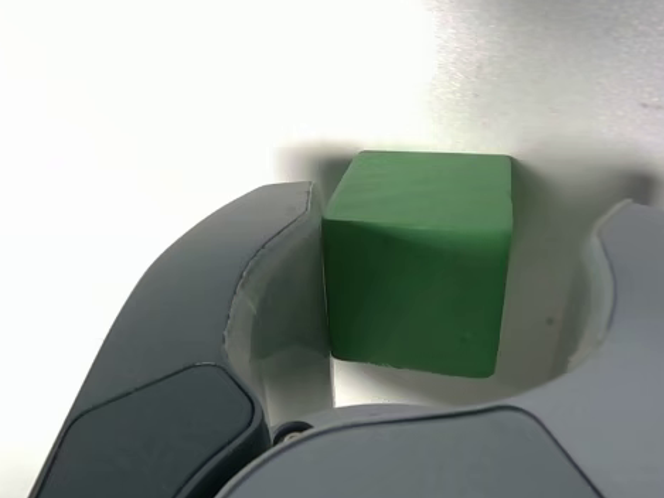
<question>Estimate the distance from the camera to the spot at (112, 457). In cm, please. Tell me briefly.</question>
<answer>I'd estimate 6 cm.</answer>
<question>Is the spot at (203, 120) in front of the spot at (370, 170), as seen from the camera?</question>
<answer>Nope.</answer>
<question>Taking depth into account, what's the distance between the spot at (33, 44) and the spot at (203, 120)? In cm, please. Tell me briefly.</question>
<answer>roughly 6 cm</answer>
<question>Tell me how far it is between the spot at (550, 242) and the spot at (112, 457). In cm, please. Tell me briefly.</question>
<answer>They're about 12 cm apart.</answer>
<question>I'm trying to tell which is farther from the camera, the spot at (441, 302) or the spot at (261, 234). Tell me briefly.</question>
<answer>That's the spot at (441, 302).</answer>
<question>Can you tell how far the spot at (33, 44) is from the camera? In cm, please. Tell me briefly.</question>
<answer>Somewhere near 16 cm.</answer>
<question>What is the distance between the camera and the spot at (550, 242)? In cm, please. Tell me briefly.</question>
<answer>The depth is 15 cm.</answer>
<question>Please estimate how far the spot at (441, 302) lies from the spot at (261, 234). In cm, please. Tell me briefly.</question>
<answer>Estimated: 4 cm.</answer>
